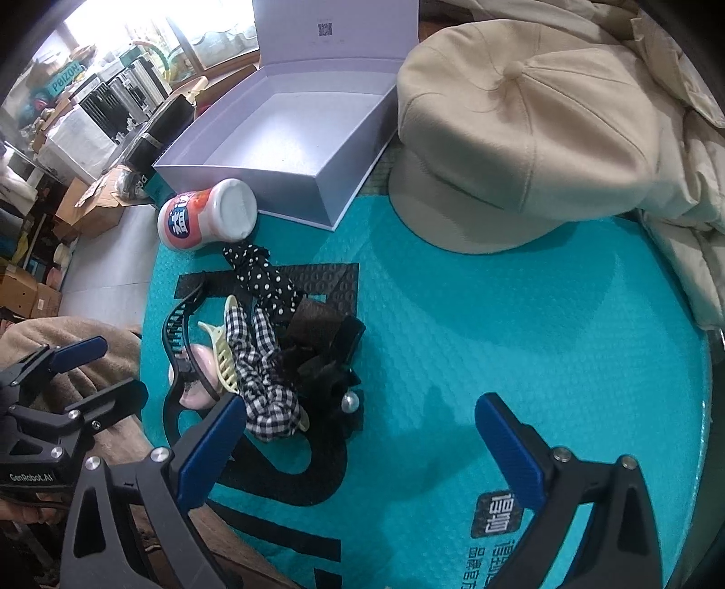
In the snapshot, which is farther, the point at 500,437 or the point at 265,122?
the point at 265,122

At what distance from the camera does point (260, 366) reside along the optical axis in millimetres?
163

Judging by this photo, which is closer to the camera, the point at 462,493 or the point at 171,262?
the point at 462,493

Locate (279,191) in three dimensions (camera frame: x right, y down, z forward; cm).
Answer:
(-6.4, -9.1, 18.5)

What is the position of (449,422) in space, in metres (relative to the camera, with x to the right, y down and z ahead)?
(0.052, 0.066, 0.159)

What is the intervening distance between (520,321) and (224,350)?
0.20 meters

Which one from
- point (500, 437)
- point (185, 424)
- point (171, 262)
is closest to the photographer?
point (500, 437)

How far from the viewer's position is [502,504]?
0.447 ft

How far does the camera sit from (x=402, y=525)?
143 mm

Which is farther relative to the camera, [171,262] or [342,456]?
[171,262]

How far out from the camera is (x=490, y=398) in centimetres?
10.0

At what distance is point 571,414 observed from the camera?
5.68 inches

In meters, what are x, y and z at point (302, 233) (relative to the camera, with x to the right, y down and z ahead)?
(-0.051, -0.066, 0.214)

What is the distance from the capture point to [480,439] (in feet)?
0.50

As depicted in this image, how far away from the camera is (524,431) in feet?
0.25

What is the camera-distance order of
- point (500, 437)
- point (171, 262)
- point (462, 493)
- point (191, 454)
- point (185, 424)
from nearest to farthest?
1. point (191, 454)
2. point (500, 437)
3. point (462, 493)
4. point (185, 424)
5. point (171, 262)

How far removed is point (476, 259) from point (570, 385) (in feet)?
0.37

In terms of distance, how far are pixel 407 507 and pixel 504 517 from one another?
6.8 centimetres

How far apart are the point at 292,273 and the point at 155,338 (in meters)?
0.16

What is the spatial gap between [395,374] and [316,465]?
0.08 meters

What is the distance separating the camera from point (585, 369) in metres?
0.15

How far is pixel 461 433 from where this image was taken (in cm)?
15.6

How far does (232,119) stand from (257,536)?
451 mm
